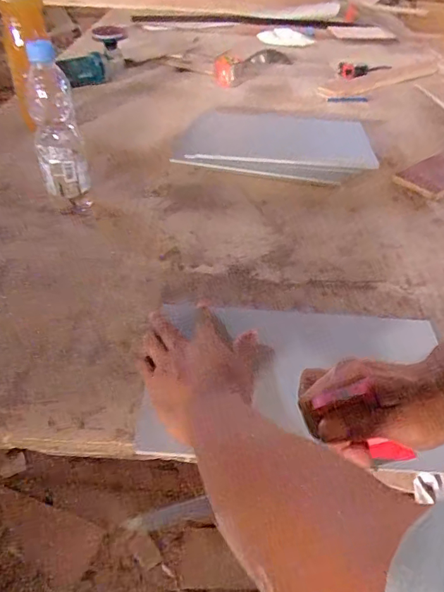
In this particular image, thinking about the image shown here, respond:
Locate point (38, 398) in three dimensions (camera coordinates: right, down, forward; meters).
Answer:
(-0.190, 0.106, 0.462)

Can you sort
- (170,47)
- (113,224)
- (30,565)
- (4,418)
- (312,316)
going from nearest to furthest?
(4,418), (312,316), (113,224), (30,565), (170,47)

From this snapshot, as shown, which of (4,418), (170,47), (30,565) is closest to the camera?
(4,418)

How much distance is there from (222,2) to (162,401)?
1845 mm

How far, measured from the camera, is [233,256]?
64.7 cm

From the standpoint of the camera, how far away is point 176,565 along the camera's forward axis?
3.496 ft

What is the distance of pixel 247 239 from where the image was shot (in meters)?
0.69

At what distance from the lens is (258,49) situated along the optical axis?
1377 millimetres

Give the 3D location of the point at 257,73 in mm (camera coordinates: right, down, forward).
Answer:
(100, -624, 1251)

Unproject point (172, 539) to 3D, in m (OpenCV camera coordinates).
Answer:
(-0.122, 0.598, 1.097)

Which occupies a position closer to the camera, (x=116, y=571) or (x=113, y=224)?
(x=113, y=224)

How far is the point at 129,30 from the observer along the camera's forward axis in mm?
1466

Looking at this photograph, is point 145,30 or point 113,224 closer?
point 113,224

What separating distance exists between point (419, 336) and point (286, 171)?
0.37 meters

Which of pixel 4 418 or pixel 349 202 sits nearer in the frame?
pixel 4 418

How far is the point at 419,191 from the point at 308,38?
0.99 m

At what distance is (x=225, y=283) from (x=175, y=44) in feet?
3.90

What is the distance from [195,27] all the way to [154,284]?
1.35 metres

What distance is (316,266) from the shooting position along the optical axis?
63.6 cm

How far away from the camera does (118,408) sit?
458 millimetres

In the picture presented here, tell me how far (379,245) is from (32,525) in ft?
3.41

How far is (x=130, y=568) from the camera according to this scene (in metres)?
1.06

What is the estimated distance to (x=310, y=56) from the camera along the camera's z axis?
4.551 ft
